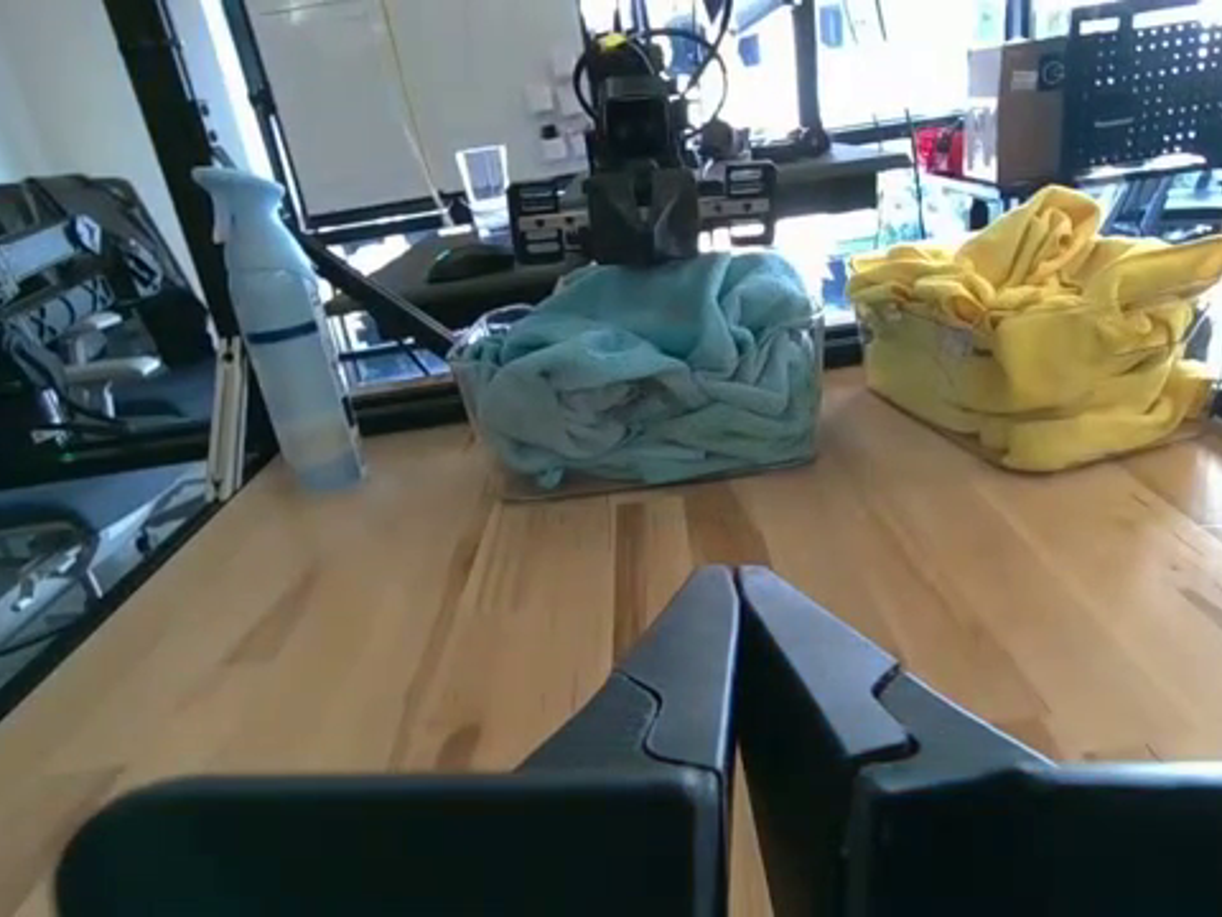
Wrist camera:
<question>In the photo, is the teal towel at x=650, y=383 right or left of the yellow microfiber towel at x=1029, y=322?</question>
<answer>left</answer>
<question>If the fingers spread to 4 inches, is the teal towel at x=650, y=383 narrow enough for them?</question>
<answer>nope</answer>
